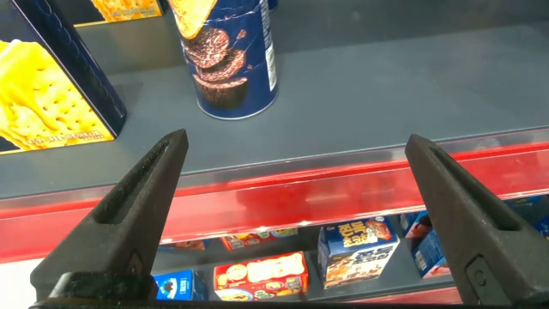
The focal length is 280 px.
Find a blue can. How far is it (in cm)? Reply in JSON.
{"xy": [224, 26], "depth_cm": 16.2}
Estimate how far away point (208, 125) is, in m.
0.214
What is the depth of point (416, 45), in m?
0.260
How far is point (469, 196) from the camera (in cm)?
8.9
